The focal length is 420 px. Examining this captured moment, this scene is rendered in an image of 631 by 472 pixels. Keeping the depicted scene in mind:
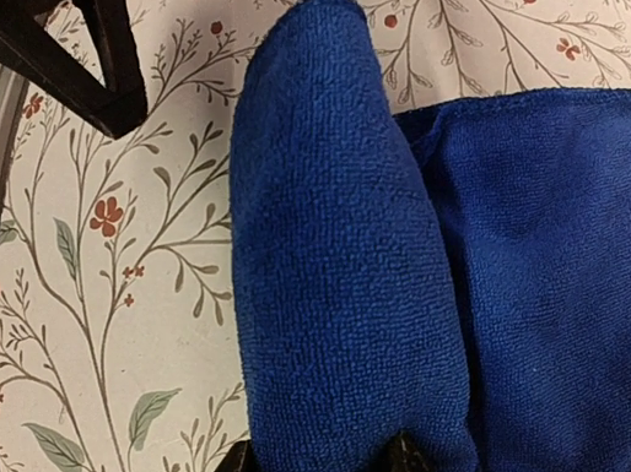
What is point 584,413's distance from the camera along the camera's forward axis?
0.317 ft

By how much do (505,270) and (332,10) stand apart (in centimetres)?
8.4

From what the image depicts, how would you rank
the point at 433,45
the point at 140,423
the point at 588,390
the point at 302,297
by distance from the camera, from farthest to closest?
the point at 433,45 → the point at 140,423 → the point at 588,390 → the point at 302,297

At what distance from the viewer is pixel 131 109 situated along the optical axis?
0.114 m

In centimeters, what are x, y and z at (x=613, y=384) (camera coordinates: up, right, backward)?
(-4.4, 8.9, -9.8)

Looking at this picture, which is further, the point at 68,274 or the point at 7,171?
the point at 7,171

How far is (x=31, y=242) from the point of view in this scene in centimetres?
15.2

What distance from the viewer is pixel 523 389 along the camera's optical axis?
3.97 inches

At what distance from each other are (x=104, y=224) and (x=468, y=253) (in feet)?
0.427

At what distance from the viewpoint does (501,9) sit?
15.8 cm

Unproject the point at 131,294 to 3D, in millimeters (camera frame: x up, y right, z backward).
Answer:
(-21, -65, -138)

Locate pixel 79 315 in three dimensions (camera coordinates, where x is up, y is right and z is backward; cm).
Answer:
(-3.0, -8.9, -13.9)

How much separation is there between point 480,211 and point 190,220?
0.097 m

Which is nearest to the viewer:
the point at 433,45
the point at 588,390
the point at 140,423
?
the point at 588,390

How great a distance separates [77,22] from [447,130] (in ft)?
0.688

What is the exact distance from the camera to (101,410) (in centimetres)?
12.7

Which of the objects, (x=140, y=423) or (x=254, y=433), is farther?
(x=140, y=423)

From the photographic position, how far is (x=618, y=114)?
0.391ft

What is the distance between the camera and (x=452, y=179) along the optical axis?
0.399 ft

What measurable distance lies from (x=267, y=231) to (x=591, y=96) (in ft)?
0.411

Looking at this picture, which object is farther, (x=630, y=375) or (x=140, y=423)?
(x=140, y=423)

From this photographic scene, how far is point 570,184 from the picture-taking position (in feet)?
0.377

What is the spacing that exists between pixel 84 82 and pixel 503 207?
0.129 m
